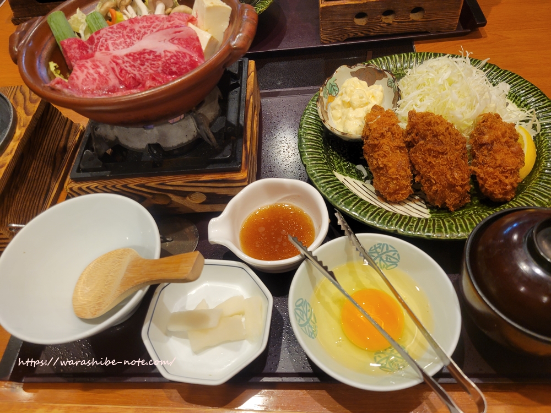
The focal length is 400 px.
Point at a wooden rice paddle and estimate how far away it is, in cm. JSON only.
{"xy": [128, 278], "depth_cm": 28.1}
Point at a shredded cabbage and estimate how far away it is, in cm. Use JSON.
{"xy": [456, 94], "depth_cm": 36.6}
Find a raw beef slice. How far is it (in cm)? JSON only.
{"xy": [131, 56], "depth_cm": 30.8}
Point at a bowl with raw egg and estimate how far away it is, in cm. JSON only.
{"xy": [353, 331], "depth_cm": 28.0}
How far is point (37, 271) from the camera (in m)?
0.306
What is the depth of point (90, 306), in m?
0.287
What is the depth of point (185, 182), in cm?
33.9
